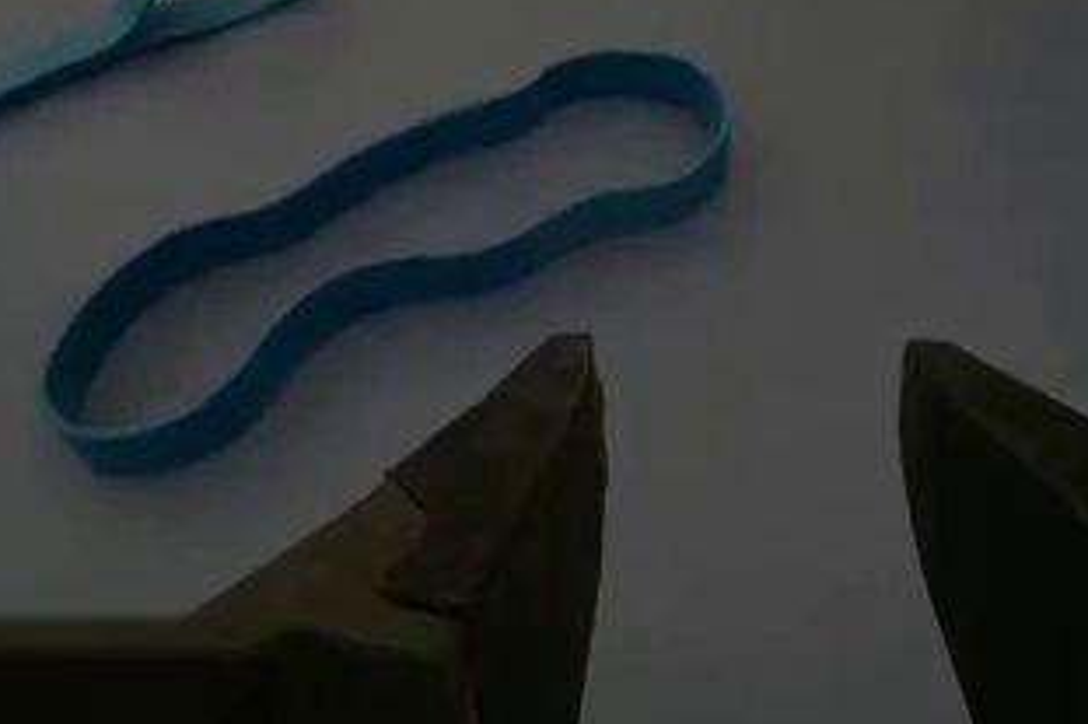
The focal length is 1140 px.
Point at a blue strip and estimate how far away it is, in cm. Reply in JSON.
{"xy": [606, 75], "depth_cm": 27.6}
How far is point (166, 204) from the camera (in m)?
0.260
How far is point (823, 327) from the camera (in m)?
0.234
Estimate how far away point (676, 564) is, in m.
0.202
